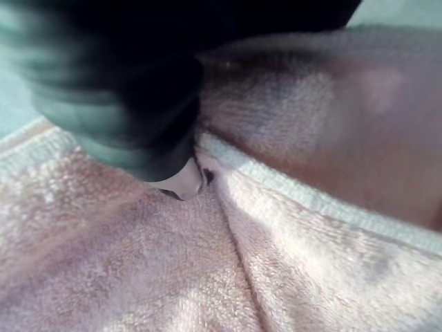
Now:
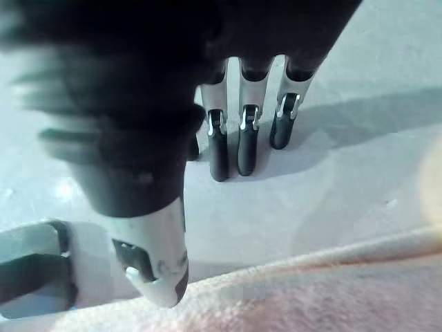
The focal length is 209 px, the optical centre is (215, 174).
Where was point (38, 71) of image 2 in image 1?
moved
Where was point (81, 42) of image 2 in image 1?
on the gripper
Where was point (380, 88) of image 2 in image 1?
out of view
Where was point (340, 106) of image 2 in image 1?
out of view
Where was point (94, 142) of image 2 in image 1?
moved
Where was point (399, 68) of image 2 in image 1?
out of view
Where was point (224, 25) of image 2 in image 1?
on the gripper
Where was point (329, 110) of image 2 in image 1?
out of view
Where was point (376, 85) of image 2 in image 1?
out of view
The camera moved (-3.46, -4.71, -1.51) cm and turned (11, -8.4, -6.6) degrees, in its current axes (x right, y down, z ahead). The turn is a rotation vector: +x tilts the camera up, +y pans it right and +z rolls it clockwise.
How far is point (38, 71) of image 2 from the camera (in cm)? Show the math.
Match in image 1: it moved, so can't triangulate
Depth ~ 4.0 cm
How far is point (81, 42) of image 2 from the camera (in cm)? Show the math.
Match in image 1: it moves with the camera, so can't triangulate
Depth ~ 3.7 cm
